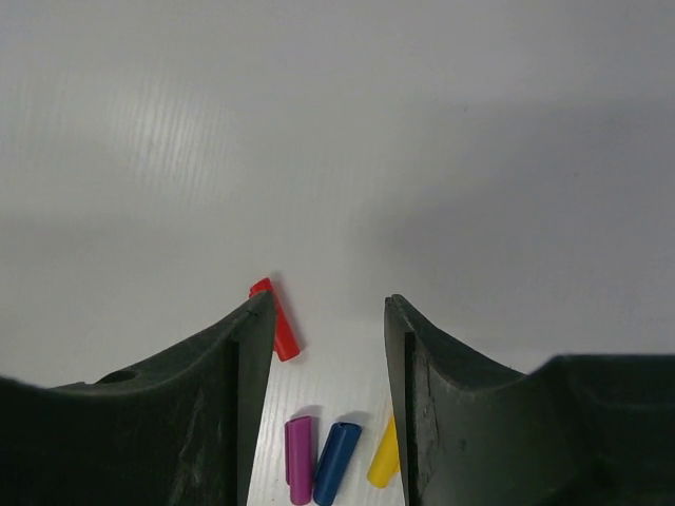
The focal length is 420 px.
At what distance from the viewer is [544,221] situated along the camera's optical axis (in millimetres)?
200

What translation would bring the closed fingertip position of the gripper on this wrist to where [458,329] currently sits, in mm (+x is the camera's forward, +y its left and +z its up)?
(55, -59, -22)

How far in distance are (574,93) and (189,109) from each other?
20.1cm

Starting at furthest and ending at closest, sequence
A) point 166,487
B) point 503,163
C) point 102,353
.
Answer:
point 102,353, point 503,163, point 166,487

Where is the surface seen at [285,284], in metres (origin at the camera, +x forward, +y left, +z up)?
(0.218, 0.032, -0.018)

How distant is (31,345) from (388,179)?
0.23m

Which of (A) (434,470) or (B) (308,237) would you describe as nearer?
(A) (434,470)

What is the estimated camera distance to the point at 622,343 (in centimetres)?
19.3

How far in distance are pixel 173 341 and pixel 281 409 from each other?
0.229 ft

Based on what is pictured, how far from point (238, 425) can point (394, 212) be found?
13.6cm

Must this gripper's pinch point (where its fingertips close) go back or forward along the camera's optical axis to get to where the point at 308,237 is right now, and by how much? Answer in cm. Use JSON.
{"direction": "forward", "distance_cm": 6.7}

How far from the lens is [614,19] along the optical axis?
19.9 centimetres

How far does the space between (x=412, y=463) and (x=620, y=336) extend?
156 mm

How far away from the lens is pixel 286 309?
0.712 ft

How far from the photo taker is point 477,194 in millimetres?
205

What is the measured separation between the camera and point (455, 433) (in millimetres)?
56

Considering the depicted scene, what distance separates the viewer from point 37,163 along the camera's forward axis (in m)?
0.24

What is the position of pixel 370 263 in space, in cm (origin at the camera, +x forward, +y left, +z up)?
(21.2, -1.3, -0.7)

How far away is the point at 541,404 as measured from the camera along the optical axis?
38 mm

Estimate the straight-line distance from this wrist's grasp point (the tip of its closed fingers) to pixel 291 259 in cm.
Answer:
7.4

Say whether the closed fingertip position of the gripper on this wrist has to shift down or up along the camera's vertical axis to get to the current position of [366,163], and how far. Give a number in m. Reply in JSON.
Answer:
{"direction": "up", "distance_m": 0.061}

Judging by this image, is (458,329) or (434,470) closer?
(434,470)

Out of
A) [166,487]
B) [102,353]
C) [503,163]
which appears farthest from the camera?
[102,353]

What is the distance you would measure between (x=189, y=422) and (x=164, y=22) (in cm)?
24.1

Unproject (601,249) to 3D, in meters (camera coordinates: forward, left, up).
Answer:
(0.196, -0.122, 0.000)

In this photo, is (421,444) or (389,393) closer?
(421,444)

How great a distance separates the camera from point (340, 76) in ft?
0.71
